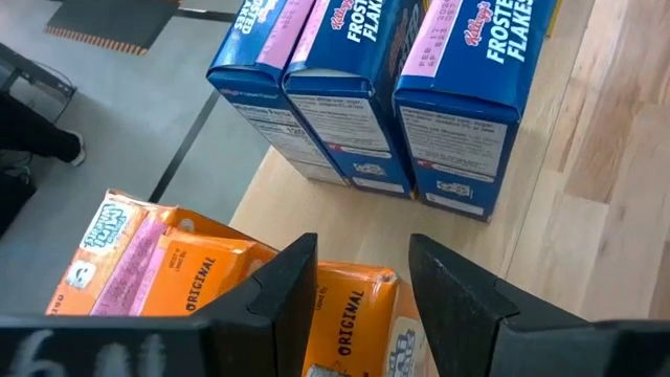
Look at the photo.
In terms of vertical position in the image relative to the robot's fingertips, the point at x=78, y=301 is further down.
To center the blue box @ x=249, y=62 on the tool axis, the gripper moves 5 cm left and 6 cm up.
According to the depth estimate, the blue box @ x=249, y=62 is 14 cm from the camera.
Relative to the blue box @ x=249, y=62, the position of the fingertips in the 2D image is lower.
